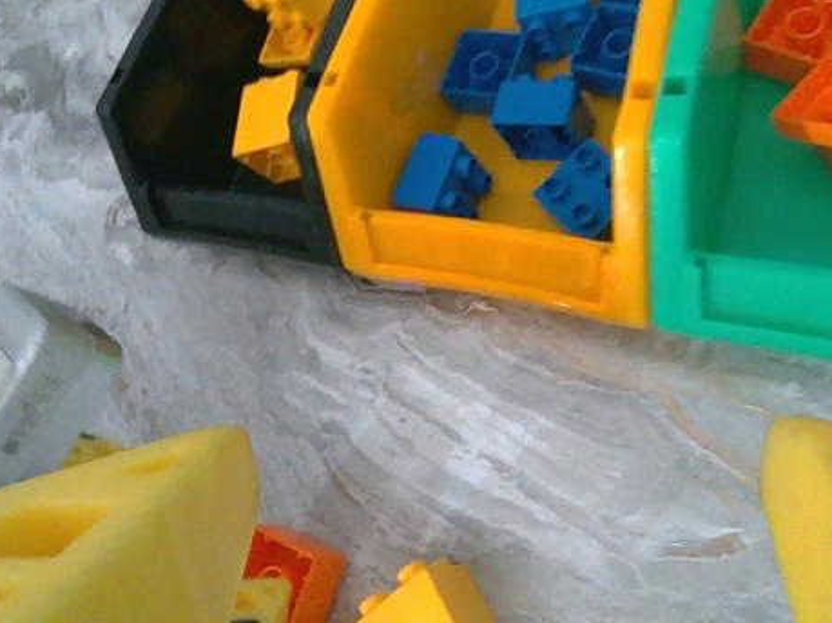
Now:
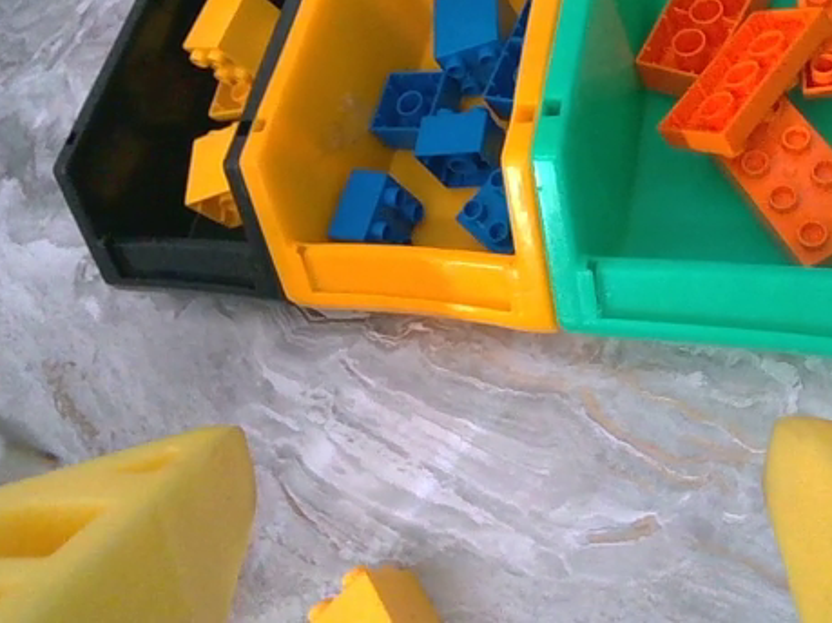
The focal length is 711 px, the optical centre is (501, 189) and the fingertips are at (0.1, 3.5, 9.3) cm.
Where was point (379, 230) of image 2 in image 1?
[449, 201]
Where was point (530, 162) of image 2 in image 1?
[646, 144]
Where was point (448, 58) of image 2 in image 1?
[530, 20]
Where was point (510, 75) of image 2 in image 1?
[599, 43]
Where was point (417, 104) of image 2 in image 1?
[493, 67]
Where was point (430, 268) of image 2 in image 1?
[506, 248]
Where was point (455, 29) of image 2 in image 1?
out of view
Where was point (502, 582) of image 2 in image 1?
[567, 587]
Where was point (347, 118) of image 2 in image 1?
[418, 77]
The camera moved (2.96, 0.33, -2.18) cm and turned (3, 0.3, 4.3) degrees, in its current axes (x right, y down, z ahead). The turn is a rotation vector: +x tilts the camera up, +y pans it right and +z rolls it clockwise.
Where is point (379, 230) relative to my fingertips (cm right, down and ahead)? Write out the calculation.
Match in image 1: (449, 201)
Lens distortion: small
Without the rotation = (449, 201) rotated by (-3, -0.3, -4.3) degrees = (448, 242)
Shift in x = 448 - 379 = 69 px
Pixels from centre = 448 - 501 = -53 px
Depth = (focal length · move right - pixels from centre · move ahead) / shift = (711 · 2.96 - (-53) · (-2.18)) / 69 = (2104.56 - 115.54) / 69 = 1989.02 / 69 = 28.8 cm
Right of the camera = (x - centre x) · depth / focal length = (379 - 501) · 28.8 / 711 = -4.9 cm
Down from the camera = (y - centre y) · depth / focal length = (230 - 189) · 28.8 / 711 = 1.7 cm
Offset = (right, down, depth) - fingertips = (-4.9, 1.7, 28.8) - (0.1, 3.5, 9.3) = (-5.0, -1.8, 19.5) cm
Between the fingers? no
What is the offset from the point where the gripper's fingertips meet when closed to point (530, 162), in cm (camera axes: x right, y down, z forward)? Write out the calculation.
Match in image 1: (646, 144)
Lens distortion: small
Without the rotation = (646, 144) rotated by (-3, -0.3, -4.3) degrees = (639, 171)
Shift in x = 639 - 530 = 109 px
Pixels from centre = 639 - 501 = 138 px
Depth = (focal length · move right - pixels from centre · move ahead) / shift = (711 · 2.96 - 138 · (-2.18)) / 109 = (2104.56 - (-300.84)) / 109 = 2405.4 / 109 = 22.1 cm
Right of the camera = (x - centre x) · depth / focal length = (530 - 501) · 22.1 / 711 = 0.9 cm
Down from the camera = (y - centre y) · depth / focal length = (162 - 189) · 22.1 / 711 = -0.8 cm
Offset = (right, down, depth) - fingertips = (0.9, -0.8, 22.1) - (0.1, 3.5, 9.3) = (0.8, -4.3, 12.8) cm
Between the fingers? no
